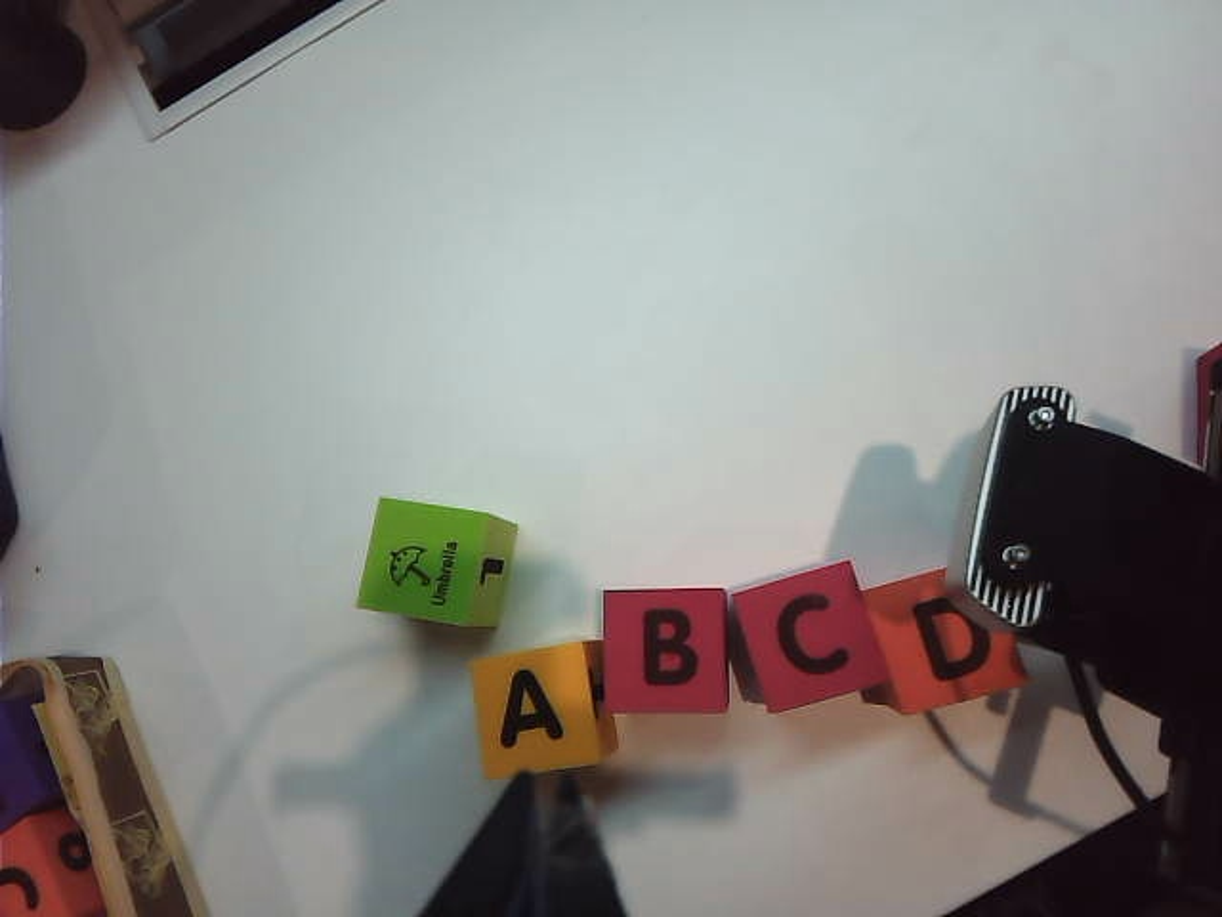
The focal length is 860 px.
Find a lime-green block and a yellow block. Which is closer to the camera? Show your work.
Lime-green block: at (440, 562), depth ≈ 38.2 cm
Yellow block: at (541, 717), depth ≈ 34.2 cm
Comparison: 34.2 < 38.2
Closer to the camera: yellow block
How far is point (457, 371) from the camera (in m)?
0.452
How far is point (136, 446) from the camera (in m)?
0.471
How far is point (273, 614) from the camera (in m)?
0.442
